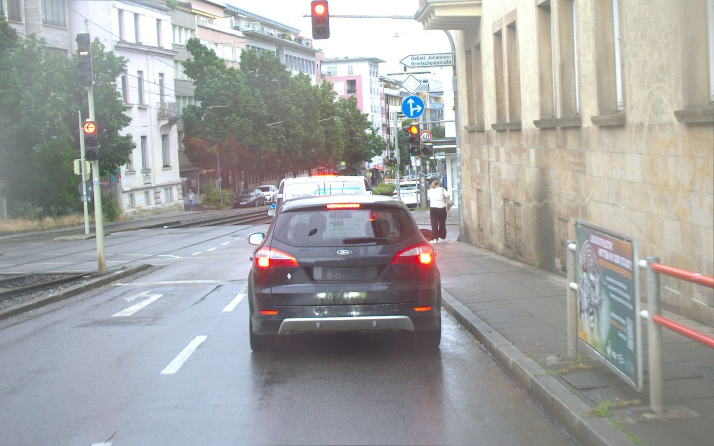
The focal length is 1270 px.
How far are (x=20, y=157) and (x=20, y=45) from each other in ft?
18.0

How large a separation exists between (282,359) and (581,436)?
14.3 ft

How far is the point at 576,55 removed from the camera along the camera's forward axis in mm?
17840

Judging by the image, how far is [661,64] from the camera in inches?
511

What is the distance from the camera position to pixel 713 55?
37.9ft

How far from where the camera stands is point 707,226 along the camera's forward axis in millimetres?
11534

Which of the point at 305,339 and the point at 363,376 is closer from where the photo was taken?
the point at 363,376

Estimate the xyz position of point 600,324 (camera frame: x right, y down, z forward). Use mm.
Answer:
(1739, 742, 9000)

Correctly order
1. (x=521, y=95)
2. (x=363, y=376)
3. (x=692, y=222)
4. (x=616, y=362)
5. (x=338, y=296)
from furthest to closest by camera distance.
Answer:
(x=521, y=95), (x=692, y=222), (x=338, y=296), (x=363, y=376), (x=616, y=362)

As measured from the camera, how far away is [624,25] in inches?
601

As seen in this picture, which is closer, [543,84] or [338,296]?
[338,296]

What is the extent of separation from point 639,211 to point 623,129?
1.05m

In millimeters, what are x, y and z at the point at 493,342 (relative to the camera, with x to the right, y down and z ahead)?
(1316, 1174, 12098)

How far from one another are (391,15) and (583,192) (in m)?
16.0

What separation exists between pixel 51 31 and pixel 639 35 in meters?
65.7

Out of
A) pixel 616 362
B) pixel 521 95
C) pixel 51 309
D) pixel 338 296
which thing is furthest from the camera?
pixel 521 95

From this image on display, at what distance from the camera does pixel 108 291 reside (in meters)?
20.7

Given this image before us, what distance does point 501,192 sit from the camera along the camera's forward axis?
1054 inches

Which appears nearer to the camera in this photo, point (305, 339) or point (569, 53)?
point (305, 339)

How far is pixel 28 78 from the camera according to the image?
5963 centimetres

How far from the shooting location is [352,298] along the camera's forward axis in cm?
1112

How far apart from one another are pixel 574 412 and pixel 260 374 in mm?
3740

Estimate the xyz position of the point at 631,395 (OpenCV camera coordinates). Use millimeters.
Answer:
(1694, 1079, 7802)
